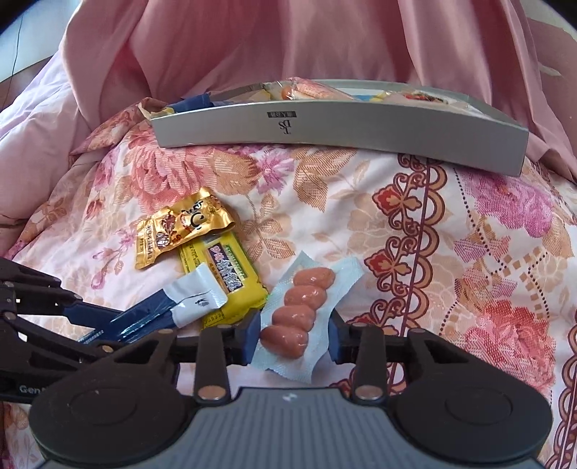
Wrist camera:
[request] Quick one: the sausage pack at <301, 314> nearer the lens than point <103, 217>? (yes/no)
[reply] Yes.
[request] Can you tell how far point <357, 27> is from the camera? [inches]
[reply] The camera is 12.4 in from point <357, 27>.
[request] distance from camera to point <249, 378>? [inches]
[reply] Approximately 5.7 in.
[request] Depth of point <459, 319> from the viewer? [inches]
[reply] Looks like 5.7 in.
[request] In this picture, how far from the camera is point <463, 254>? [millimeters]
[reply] Around 157 mm.
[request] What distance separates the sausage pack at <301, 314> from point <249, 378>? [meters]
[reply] Best guess: 0.056 m.
